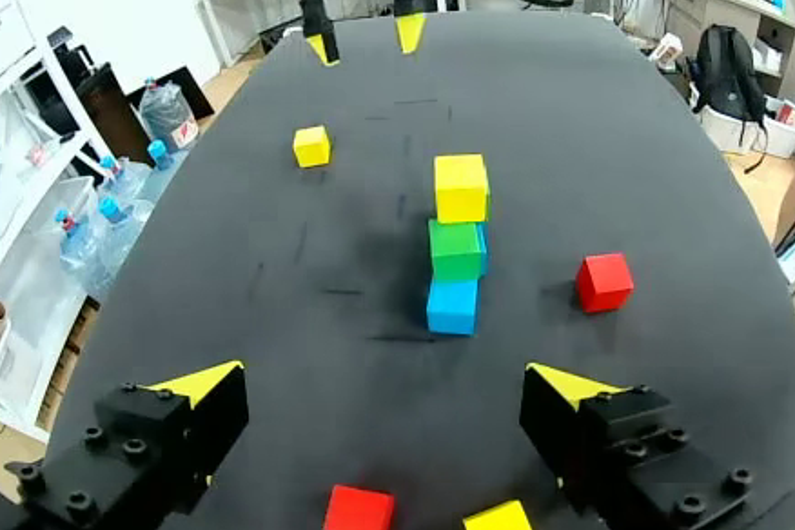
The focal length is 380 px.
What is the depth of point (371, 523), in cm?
15.4
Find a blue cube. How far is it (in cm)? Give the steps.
Position in the image: (451, 311)
Edge pixels: (427, 307), (476, 307)
Apparent size = 476 - 427 = 49 px
True size ≈ 3.1 cm
Distance from the camera = focal length * true size / apparent size = 380 * 3.1 / 49 = 24.0 cm
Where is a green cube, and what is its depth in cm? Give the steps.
Position in the image: (456, 244)
Edge pixels: (455, 224), (455, 280)
Apparent size = 280 - 224 = 56 px
True size ≈ 3.5 cm
Distance from the camera = focal length * true size / apparent size = 380 * 3.5 / 56 = 23.8 cm
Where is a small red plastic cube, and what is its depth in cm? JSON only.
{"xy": [358, 516], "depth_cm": 15.7}
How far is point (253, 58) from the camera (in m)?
2.70
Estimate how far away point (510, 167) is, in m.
0.35
